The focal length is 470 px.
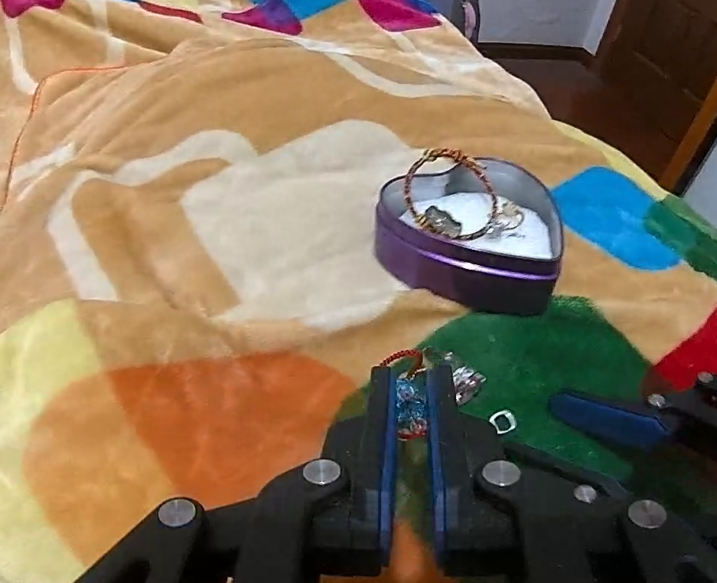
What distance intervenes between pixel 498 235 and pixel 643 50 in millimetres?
2058

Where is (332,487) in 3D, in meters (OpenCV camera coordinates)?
(-0.005, 0.035, 0.079)

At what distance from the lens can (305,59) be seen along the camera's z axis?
0.348 metres

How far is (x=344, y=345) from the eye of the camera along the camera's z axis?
212 mm

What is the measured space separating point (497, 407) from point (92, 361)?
170mm

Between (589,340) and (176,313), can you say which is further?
(589,340)

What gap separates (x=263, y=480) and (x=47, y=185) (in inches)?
9.99

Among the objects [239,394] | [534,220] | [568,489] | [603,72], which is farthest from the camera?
[603,72]

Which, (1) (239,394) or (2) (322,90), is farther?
(2) (322,90)

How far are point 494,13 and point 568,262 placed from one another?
5.926 feet

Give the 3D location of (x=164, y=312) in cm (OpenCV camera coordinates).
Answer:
(-8.4, 1.0, 19.1)

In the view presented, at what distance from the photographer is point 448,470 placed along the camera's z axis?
0.084 meters

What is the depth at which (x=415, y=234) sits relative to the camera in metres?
0.222

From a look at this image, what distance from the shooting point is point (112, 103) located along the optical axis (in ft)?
1.123

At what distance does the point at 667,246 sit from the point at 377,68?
0.897ft

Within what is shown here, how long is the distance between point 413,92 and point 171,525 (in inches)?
14.07

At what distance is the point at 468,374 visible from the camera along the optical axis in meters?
0.199

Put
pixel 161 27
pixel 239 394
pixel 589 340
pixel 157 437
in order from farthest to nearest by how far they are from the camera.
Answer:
1. pixel 161 27
2. pixel 589 340
3. pixel 239 394
4. pixel 157 437

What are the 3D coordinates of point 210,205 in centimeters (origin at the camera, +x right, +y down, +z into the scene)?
(-8.7, -4.9, 26.2)

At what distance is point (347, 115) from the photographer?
1.054 ft

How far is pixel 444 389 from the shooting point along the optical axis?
11.3cm

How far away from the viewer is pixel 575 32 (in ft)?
6.016

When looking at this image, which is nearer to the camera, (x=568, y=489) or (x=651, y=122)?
(x=568, y=489)
